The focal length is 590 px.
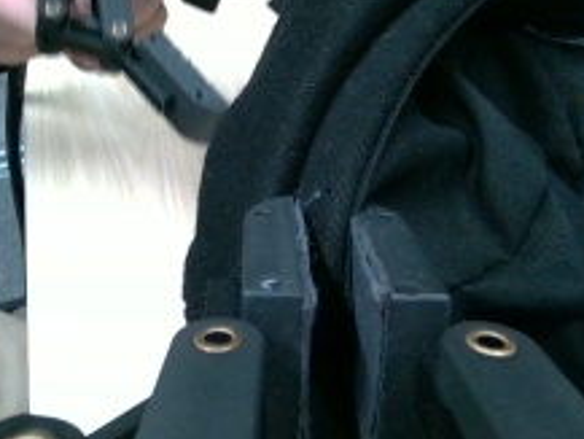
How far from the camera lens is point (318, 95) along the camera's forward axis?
0.103m

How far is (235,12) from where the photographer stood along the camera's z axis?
1.436ft

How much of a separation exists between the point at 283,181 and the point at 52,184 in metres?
0.272

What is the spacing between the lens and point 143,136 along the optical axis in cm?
35.9

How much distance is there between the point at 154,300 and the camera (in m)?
0.287

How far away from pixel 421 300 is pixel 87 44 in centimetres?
17.5

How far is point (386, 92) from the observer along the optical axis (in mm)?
96

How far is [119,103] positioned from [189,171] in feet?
0.270

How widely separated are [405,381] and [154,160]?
0.294m

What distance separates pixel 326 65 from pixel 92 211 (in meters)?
0.253

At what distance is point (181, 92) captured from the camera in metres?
0.197

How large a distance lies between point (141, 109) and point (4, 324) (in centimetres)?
17.4

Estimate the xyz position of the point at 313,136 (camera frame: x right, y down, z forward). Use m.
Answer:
(0.004, -0.015, 0.105)

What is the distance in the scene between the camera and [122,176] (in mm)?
340

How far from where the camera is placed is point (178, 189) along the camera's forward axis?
331 mm

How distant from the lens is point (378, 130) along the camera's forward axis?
0.096 m

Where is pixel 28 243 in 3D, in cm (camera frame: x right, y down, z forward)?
(-14.4, 1.3, 31.2)

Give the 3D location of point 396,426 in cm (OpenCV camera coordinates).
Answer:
(1.3, 2.7, 7.7)
